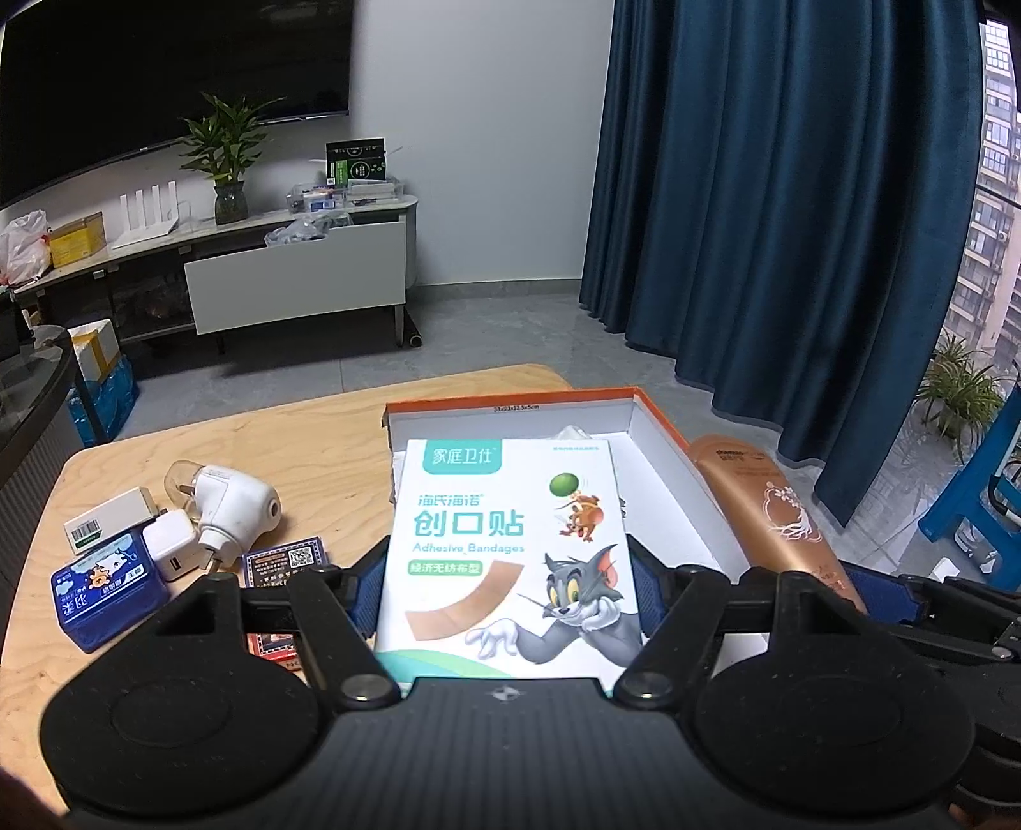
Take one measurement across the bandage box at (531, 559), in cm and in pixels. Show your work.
Actual size ≈ 6.6 cm
Edges: (390, 555), (630, 563)
Size in pixels = √((630 − 390)² + (563 − 555)²) = 240 px
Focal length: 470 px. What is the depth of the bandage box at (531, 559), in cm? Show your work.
Distance = focal length × actual size ÷ size in pixels = 470 × 6.6 ÷ 240 = 12.9 cm
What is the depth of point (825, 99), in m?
0.676
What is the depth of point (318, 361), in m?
1.359
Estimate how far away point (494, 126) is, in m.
1.414
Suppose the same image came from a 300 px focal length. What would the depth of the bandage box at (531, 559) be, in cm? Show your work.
Distance = focal length × actual size ÷ size in pixels = 300 × 6.6 ÷ 240 = 8.2 cm
